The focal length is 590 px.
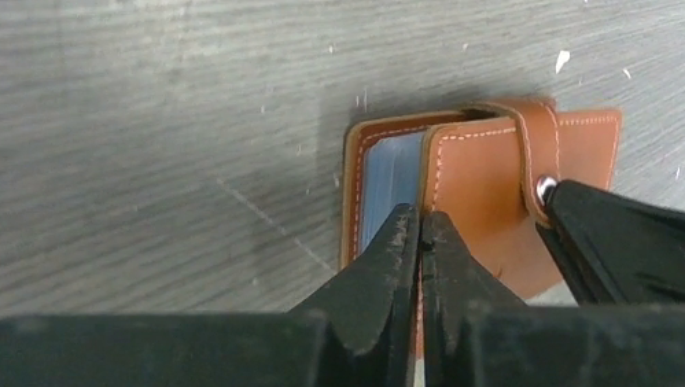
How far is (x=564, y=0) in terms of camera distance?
21.0 centimetres

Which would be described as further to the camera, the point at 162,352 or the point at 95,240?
the point at 95,240

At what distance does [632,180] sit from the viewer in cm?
30.1

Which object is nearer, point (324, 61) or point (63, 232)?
point (63, 232)

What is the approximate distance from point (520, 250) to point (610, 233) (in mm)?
29

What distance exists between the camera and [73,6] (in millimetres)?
109

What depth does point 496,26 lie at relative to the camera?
0.617 feet

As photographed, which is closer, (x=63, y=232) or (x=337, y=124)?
(x=63, y=232)

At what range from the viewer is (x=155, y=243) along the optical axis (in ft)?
0.44

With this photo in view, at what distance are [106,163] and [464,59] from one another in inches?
4.32

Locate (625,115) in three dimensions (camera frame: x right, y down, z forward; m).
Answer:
(0.139, -0.038, 0.273)

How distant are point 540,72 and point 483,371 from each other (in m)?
0.20

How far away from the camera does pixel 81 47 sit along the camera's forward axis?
0.366 feet

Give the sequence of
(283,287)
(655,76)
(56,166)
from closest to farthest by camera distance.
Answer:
(56,166), (283,287), (655,76)

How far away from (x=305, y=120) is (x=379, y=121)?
0.076 ft

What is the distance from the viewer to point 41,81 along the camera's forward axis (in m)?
0.11

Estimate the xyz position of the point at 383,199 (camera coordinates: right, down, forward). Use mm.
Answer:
(12, 1, 161)

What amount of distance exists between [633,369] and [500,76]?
17.8 centimetres

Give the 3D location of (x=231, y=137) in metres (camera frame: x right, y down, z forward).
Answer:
(-0.024, -0.013, 0.137)

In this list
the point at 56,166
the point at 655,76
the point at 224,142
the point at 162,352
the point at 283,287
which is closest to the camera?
the point at 162,352

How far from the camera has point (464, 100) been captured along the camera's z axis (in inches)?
7.40

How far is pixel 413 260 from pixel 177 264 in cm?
5.7

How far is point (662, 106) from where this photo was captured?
0.30m
